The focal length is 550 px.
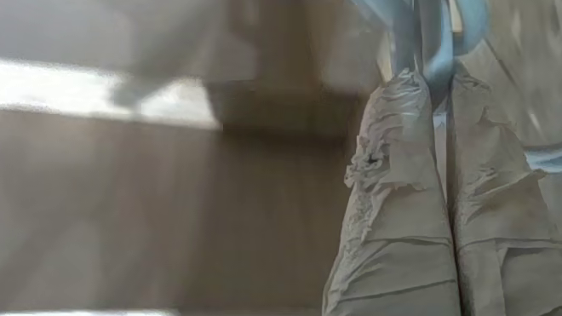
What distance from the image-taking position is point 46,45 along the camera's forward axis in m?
0.205

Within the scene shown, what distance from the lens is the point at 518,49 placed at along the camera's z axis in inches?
11.42

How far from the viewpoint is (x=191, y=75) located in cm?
21.0

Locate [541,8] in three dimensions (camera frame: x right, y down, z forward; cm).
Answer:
(13.9, -8.1, 27.2)

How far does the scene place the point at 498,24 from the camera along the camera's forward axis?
0.313 meters

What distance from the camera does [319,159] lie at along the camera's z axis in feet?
0.737

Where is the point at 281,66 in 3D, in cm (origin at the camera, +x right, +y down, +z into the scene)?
(0.1, -3.6, 22.1)

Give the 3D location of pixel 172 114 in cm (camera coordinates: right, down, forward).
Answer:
(-3.8, -1.6, 21.3)

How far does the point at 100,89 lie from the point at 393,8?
12.2cm

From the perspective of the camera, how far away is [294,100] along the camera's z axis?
0.214m

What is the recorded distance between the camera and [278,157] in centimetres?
22.2

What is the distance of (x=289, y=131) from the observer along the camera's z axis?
0.728ft

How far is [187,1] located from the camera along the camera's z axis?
0.241 meters
